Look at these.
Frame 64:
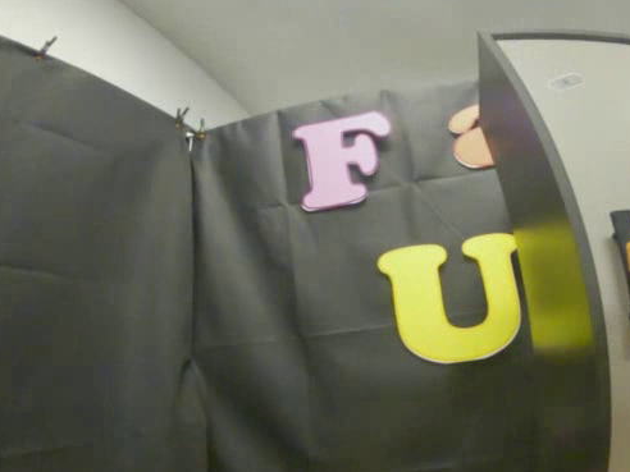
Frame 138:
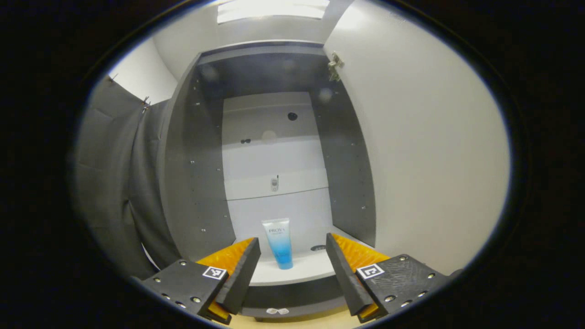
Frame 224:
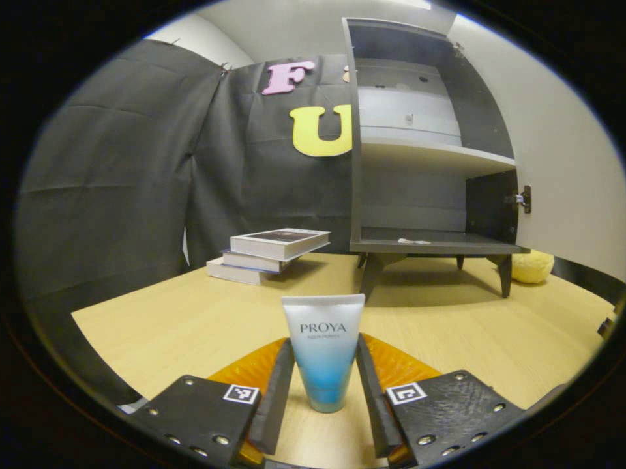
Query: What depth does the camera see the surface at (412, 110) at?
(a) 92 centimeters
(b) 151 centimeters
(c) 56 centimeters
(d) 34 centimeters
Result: (c) 56 centimeters
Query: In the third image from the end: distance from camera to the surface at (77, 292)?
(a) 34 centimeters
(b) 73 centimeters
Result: (b) 73 centimeters
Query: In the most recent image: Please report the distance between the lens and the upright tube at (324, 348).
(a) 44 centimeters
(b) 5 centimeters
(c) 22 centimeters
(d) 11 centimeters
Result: (d) 11 centimeters
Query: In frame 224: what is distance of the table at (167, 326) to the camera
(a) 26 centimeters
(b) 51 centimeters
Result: (a) 26 centimeters
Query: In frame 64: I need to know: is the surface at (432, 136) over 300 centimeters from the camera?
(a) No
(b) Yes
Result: (a) No
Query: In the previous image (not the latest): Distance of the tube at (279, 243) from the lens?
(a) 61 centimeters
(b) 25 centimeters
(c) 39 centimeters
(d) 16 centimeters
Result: (b) 25 centimeters
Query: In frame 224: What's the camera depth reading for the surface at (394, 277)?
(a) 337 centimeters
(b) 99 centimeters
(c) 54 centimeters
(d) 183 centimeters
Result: (c) 54 centimeters
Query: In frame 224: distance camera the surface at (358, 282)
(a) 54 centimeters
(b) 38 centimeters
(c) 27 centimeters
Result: (a) 54 centimeters
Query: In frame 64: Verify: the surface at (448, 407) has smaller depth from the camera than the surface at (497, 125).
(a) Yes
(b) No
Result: (b) No
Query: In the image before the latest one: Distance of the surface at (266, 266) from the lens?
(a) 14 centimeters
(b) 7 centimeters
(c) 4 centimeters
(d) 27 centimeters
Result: (d) 27 centimeters
